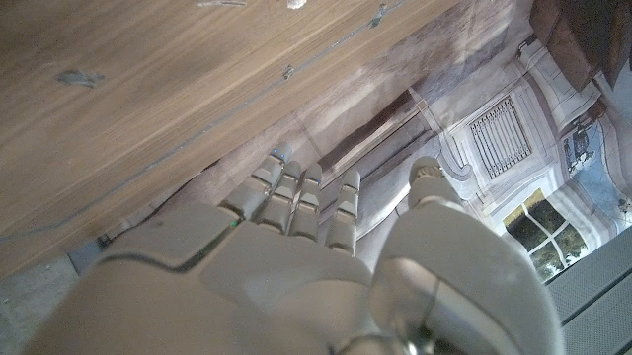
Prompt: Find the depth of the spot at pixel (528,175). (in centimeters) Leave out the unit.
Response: 68.9

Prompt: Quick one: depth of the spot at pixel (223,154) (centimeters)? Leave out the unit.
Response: 58.6

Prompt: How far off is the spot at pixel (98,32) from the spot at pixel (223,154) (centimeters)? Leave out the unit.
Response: 48.1

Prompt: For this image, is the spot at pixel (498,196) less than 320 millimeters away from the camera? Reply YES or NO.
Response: NO.

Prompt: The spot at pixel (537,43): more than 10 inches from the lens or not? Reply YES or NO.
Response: YES.

